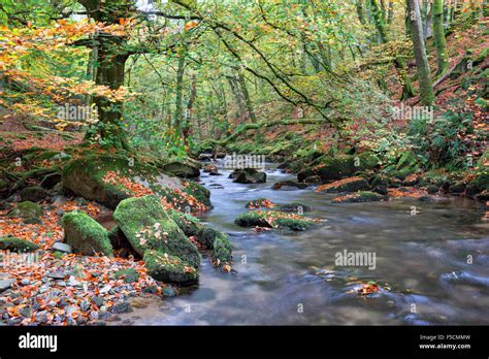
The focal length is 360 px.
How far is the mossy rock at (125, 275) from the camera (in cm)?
531.2
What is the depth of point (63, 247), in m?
6.197
